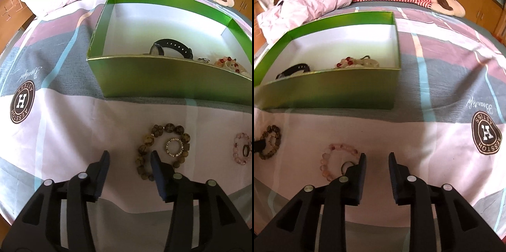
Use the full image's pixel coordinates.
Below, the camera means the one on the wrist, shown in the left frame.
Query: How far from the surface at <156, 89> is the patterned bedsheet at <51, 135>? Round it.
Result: Around 14 centimeters.
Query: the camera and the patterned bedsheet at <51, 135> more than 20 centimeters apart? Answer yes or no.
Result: no
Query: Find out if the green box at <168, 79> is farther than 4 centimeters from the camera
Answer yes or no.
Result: yes
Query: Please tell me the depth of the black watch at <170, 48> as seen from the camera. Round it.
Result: It's about 15 centimeters away.
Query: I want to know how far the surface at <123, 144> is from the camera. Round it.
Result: The surface at <123, 144> sits about 13 centimeters away.
